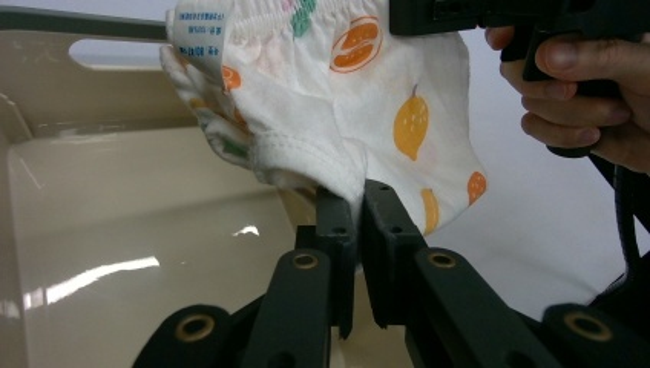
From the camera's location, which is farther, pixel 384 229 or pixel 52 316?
pixel 52 316

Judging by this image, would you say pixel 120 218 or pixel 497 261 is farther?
pixel 497 261

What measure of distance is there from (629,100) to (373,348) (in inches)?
8.06

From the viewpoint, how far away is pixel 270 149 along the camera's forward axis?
96mm

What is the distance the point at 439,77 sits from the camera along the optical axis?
177 millimetres

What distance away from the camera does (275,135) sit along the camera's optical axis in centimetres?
9.7

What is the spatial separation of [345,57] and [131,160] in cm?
18.9

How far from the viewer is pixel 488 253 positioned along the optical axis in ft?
1.249

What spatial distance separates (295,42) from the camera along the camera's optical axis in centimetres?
12.9

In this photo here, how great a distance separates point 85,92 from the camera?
0.226m

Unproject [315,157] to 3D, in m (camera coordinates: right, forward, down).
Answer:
(-0.003, 0.098, -0.008)

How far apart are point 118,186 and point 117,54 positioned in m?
0.131

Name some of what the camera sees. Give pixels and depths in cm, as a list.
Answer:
- cloth [344,98]: 14.5 cm

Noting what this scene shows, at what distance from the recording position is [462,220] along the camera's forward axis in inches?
15.27

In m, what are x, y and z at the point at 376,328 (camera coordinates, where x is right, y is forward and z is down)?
(0.033, 0.216, 0.094)

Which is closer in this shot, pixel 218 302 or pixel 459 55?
pixel 459 55

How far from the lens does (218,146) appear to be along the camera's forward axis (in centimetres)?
12.2

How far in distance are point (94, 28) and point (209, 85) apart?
14.6cm
